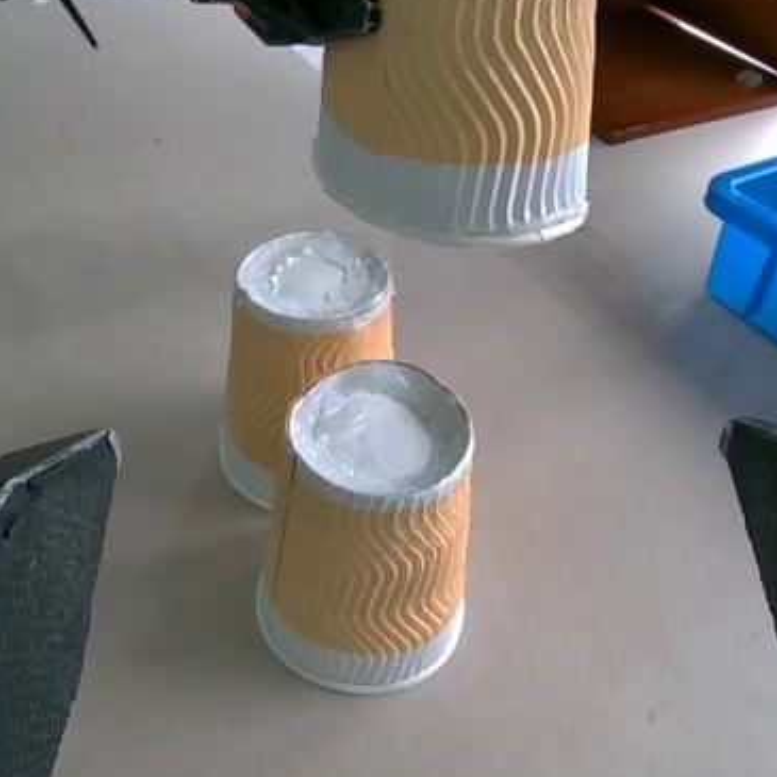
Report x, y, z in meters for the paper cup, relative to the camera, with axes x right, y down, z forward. (0.006, 0.071, 0.244)
